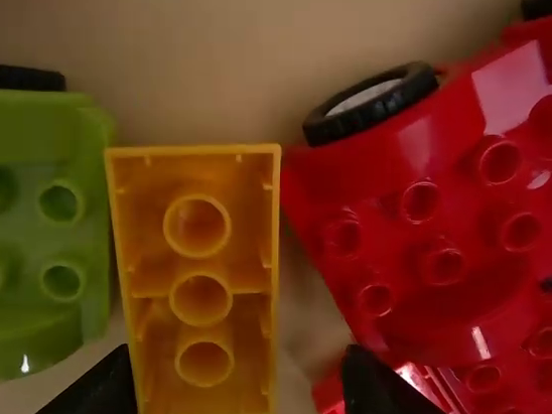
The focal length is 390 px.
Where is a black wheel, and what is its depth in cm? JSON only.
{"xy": [371, 105], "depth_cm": 7.3}
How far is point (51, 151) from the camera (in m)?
0.070
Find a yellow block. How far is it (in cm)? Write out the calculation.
Pixel: (201, 331)
Edge pixels: (120, 287), (278, 283)
Apparent size = √((278 − 120)² + (287 − 283)²) = 158 px
Actual size ≈ 3.3 cm
Depth = focal length × actual size ÷ apparent size = 390 × 3.3 ÷ 158 = 8.1 cm
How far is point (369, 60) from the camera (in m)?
0.090
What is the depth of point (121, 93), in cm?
9.0
